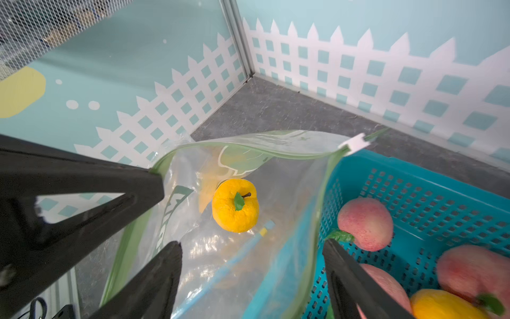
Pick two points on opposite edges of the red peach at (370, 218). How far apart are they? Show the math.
Physical span ≈ 6.0 cm
Edge pixels: (354, 237), (383, 205)
Span in the image = sqrt((383 - 354)^2 + (237 - 205)^2) = 43 px
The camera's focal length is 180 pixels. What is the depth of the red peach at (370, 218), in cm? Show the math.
Depth = focal length * physical span / span in the image = 180 * 6.0 / 43 = 25.1 cm
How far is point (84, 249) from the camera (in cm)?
9.2
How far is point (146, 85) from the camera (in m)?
0.49
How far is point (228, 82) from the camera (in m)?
0.66
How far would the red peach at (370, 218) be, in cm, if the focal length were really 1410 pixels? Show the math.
Depth = focal length * physical span / span in the image = 1410 * 6.0 / 43 = 196.7 cm
